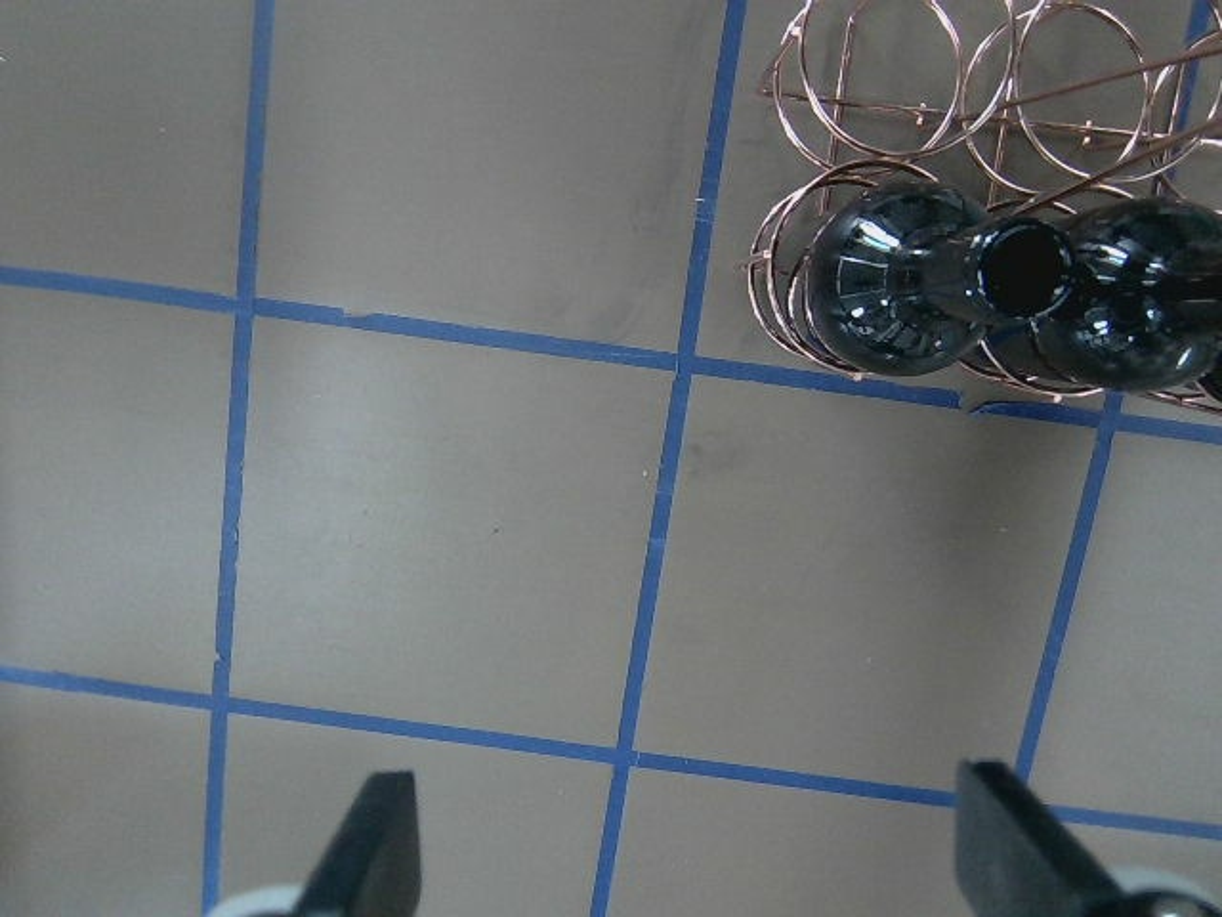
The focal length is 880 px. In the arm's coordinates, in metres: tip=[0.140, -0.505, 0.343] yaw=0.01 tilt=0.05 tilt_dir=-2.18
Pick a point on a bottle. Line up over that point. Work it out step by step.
Bottle: at (913, 272)
Going straight down, the gripper lands at: (654, 482)
Error right in the image ~ 0.082 m
Error up in the image ~ 0.100 m
Image right, in the arm's axes = (cos(yaw), sin(yaw)) = (cos(0.01), sin(0.01)) = (1.000, 0.010)
Image up, in the arm's axes = (-sin(yaw), cos(yaw)) = (-0.010, 1.000)
Move = error right * image right + error up * image up = 0.082 * (1.000, 0.010) + 0.100 * (-0.010, 1.000) = (0.081, 0.101) m
Goal = tip + move = (0.140, -0.505) + (0.081, 0.101) = (0.221, -0.404) m
Length of the move = sqrt(0.081**2 + 0.101**2) = 0.129 m
Already lined up (within 0.02 m)? 0.129 >= 0.02, so no
